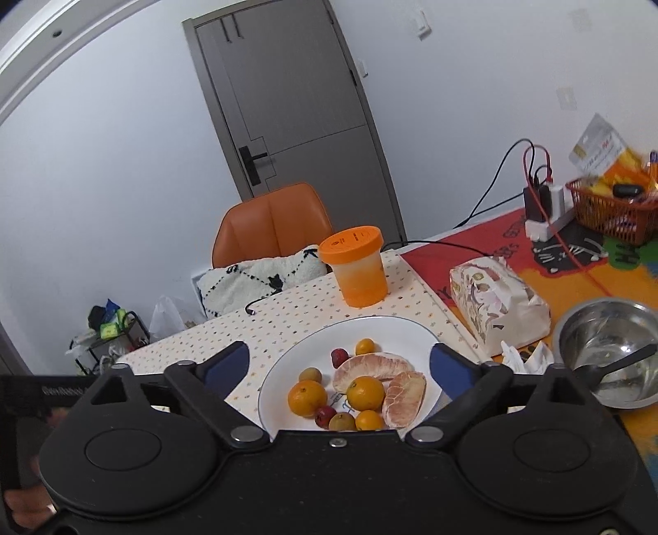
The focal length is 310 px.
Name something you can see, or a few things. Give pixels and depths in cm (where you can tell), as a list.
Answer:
- white plate [395,329]: 36.7 cm
- orange lidded cup [359,272]: 46.8 cm
- dark spoon [617,362]
- patterned tissue pack [498,301]: 30.2 cm
- red basket [613,212]
- steel bowl [609,329]

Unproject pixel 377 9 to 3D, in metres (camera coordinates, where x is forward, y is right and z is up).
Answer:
(0.992, 0.175, 1.171)

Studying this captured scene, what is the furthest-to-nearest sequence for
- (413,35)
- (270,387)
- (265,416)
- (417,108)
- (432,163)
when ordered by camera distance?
(432,163) > (417,108) > (413,35) > (270,387) > (265,416)

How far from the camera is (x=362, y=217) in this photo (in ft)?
6.225

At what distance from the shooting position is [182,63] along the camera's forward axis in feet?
4.384

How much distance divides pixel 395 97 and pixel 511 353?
1395 mm

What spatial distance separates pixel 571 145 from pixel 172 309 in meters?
1.905

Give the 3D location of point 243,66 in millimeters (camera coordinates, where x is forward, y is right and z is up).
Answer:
(1426, -544, 1185)

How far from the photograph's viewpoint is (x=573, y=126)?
49.4 centimetres

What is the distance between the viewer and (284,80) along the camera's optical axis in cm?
151.2

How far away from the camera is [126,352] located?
5.297ft

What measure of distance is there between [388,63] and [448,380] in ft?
4.878

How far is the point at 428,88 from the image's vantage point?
1016mm

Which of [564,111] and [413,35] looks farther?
[413,35]

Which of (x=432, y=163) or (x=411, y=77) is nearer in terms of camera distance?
(x=411, y=77)

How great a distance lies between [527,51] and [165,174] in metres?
1.824

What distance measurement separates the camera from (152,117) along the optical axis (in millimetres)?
1413

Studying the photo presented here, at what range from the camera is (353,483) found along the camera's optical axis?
4.4cm
